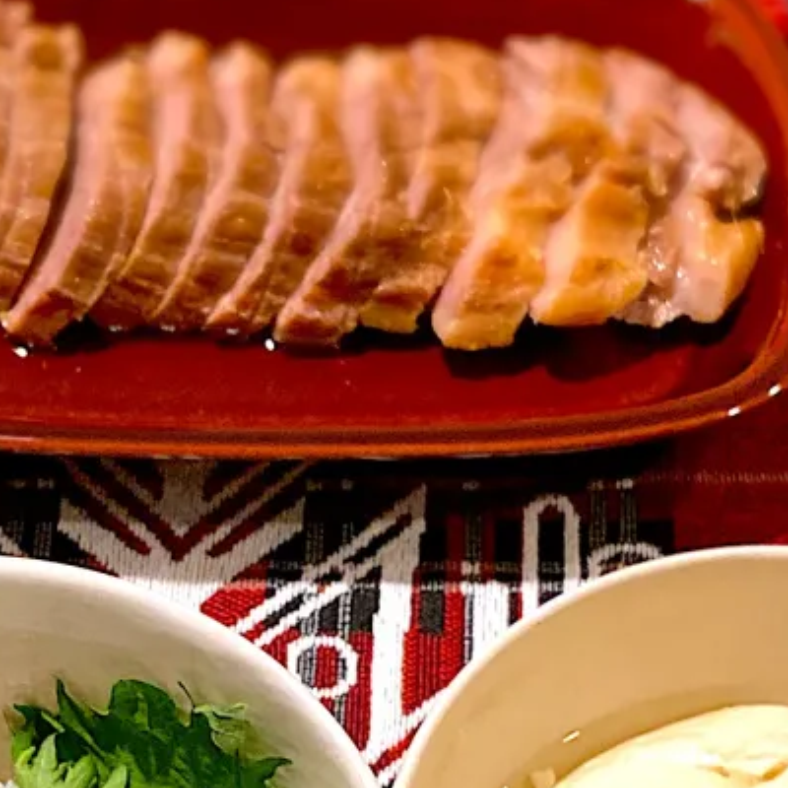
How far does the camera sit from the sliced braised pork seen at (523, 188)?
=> 0.555 m
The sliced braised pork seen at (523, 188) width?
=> 0.021 m
